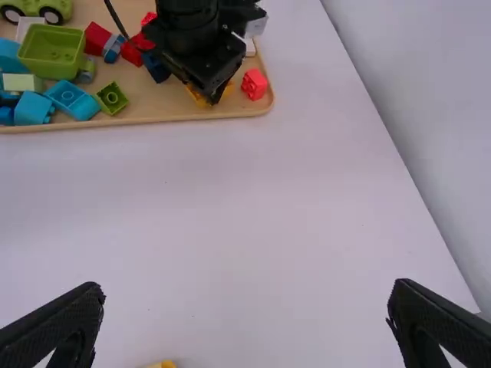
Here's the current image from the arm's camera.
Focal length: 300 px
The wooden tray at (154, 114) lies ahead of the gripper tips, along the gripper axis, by 33.9 cm.
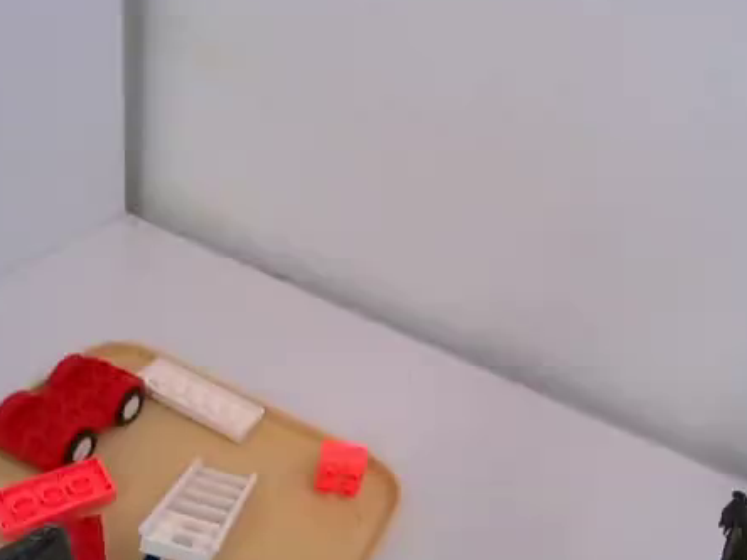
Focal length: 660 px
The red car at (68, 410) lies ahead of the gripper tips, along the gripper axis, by 28.8 cm.
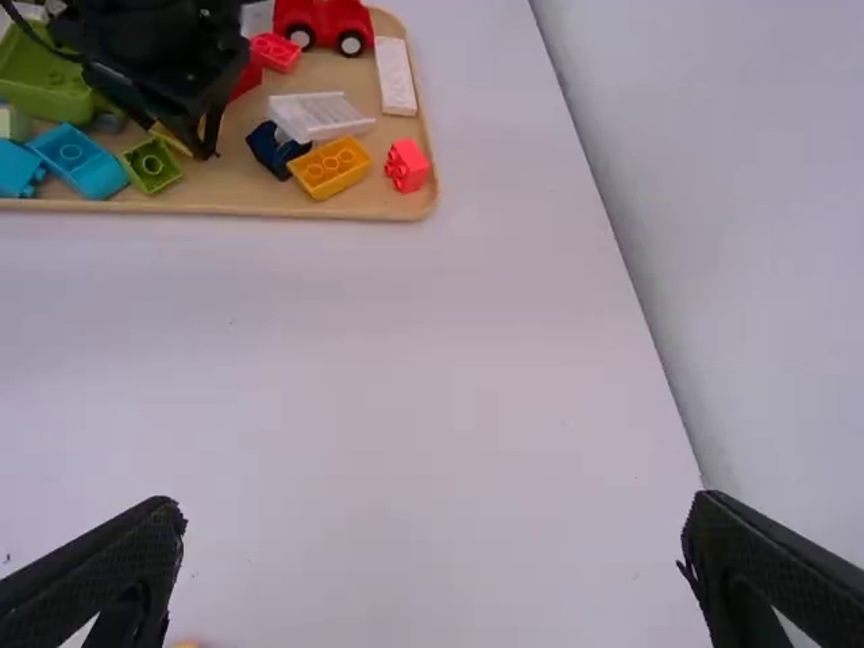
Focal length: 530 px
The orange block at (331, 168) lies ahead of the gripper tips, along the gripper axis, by 36.8 cm.
